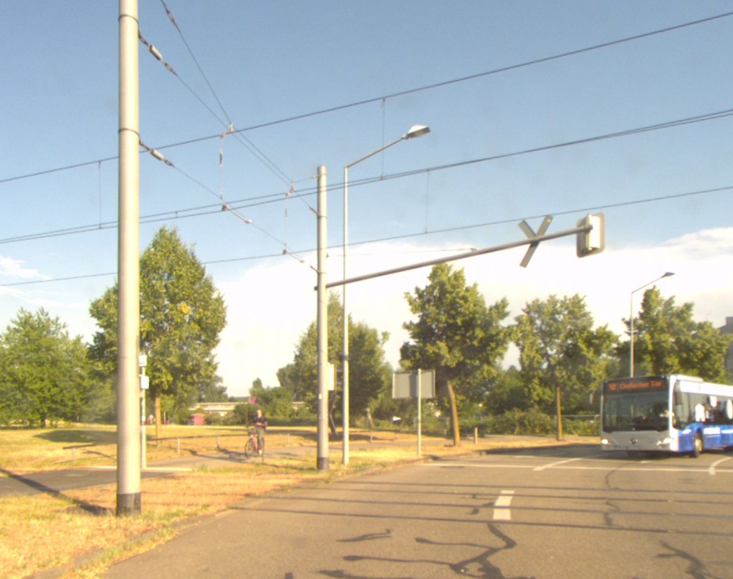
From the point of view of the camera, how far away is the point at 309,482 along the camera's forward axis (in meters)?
13.6

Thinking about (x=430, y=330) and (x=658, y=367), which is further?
(x=658, y=367)

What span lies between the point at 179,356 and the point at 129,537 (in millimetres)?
17405

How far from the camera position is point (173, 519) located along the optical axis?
819 centimetres

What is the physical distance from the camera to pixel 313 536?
7366 millimetres

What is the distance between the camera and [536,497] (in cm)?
1111

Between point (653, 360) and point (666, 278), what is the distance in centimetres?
793

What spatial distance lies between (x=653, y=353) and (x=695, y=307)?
395 cm

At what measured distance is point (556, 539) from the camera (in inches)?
286

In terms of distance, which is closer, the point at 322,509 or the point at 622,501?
the point at 322,509

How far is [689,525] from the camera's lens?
829 centimetres

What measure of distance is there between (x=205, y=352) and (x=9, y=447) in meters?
10.0

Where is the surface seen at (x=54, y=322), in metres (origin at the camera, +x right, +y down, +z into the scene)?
(-25.83, 2.63, 45.78)

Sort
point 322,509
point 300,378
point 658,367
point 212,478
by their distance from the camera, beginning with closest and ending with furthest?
point 322,509 < point 212,478 < point 300,378 < point 658,367

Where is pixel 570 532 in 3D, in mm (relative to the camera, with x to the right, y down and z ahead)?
(2870, 3380, 7590)

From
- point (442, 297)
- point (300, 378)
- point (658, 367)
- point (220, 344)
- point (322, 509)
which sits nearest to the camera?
point (322, 509)

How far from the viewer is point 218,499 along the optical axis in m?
10.9

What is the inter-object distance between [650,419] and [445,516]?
17068mm

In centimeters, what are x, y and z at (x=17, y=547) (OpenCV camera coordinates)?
(-425, 304, 608)

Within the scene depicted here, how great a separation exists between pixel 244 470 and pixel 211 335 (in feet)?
28.9

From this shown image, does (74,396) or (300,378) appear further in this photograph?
(74,396)

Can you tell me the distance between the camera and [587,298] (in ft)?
115

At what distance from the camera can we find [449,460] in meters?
21.6
